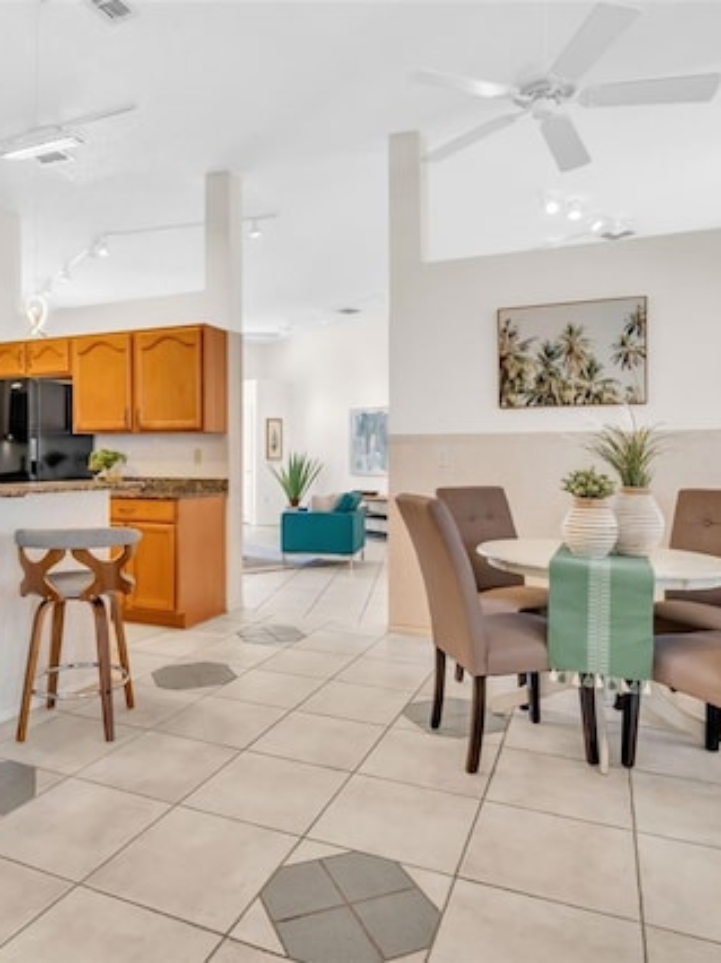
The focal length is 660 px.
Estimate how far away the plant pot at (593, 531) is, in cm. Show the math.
Endpoints: (589, 498), (589, 557)
Physical size ≈ 22.7 cm
Size in pixels = 557 - 498 = 59 px
Depth = focal length × physical size / size in pixels = 660 × 22.7 / 59 = 253.9 cm
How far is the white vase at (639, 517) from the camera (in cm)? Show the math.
Endpoints: (639, 487), (639, 556)
Physical size ≈ 27.1 cm
Size in pixels = 556 - 487 = 69 px
Depth = focal length × physical size / size in pixels = 660 × 27.1 / 69 = 259.2 cm
